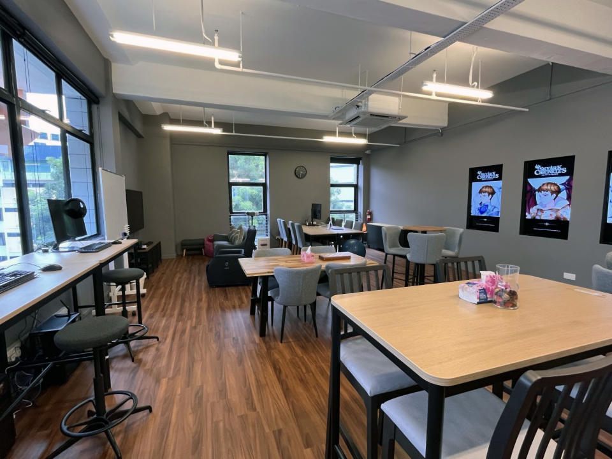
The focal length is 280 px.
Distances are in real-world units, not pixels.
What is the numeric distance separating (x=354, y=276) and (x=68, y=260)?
2.20 meters

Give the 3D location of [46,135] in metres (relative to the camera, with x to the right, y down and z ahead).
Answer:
(-2.71, -0.98, 2.92)

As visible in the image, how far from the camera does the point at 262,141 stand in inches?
308

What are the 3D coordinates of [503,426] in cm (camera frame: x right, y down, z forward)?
(54, 54, 77)

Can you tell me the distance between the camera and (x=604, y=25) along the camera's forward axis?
120 inches

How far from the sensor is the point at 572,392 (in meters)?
1.28

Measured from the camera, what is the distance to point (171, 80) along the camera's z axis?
4461 millimetres

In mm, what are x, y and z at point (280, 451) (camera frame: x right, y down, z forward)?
(-151, 1292, 1633)

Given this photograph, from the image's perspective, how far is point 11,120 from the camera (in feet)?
7.58

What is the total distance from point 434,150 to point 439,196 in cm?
110

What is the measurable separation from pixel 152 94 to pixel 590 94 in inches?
253

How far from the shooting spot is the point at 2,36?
2246mm

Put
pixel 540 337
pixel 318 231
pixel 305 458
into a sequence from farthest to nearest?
pixel 318 231
pixel 305 458
pixel 540 337

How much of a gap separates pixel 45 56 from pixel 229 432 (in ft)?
12.6

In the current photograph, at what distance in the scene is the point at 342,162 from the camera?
9.04 meters

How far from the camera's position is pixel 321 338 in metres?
2.97

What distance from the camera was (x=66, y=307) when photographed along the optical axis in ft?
9.05

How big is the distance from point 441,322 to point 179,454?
1631 mm

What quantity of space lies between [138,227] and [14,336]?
3.79m

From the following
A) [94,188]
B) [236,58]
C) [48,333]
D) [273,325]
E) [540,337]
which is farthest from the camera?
[94,188]

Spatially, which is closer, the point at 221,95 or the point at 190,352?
the point at 190,352

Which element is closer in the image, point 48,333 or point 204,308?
point 48,333

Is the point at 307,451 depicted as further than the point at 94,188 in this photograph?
No
